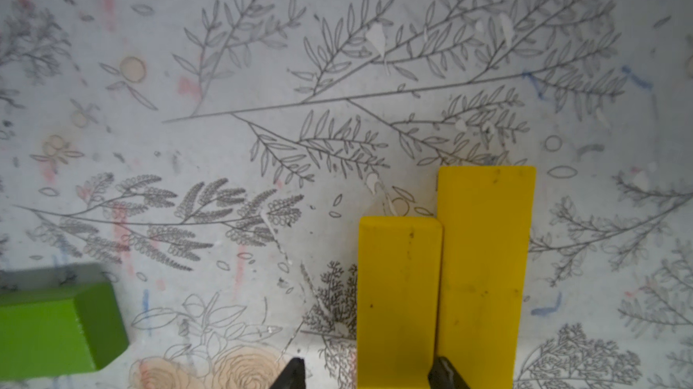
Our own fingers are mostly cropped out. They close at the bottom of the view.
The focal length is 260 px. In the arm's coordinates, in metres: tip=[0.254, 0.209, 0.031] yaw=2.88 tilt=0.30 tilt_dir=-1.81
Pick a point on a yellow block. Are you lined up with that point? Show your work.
Yellow block: at (396, 292)
Going straight down, the gripper lands at: (370, 360)
Offset right in the picture ≈ 0.009 m
Offset up in the picture ≈ 0.026 m
Picture right, in the arm's axes = (cos(yaw), sin(yaw)) = (cos(2.88), sin(2.88)) = (-0.966, 0.259)
Picture up, in the arm's axes = (-sin(yaw), cos(yaw)) = (-0.259, -0.966)
Move = offset right × picture right + offset up × picture up = 0.009 × (-0.966, 0.259) + 0.026 × (-0.259, -0.966) = (-0.015, -0.023) m
Goal = tip + move = (0.254, 0.209) + (-0.015, -0.023) = (0.239, 0.186) m
Length of the move = √((-0.015)² + (-0.023)²) = 0.027 m
Lined up (within 0.02 m)? 0.027 ≥ 0.02, so no
